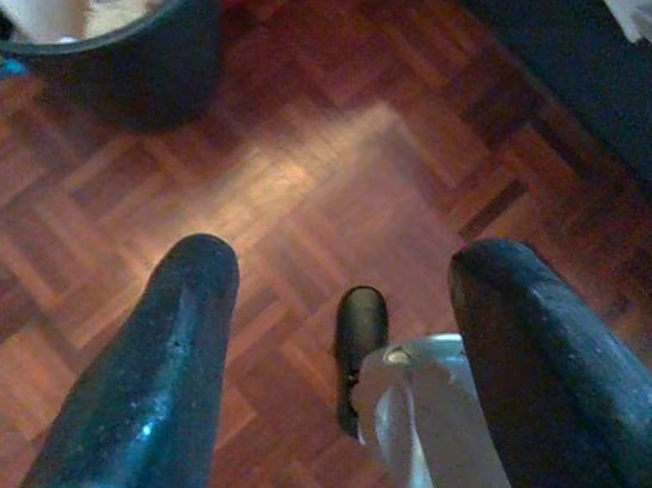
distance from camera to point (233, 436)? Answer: 0.628 m
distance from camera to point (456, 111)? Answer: 0.705 m
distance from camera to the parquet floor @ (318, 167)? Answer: 0.682 m
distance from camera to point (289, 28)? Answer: 0.699 m
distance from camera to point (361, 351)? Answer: 0.607 m
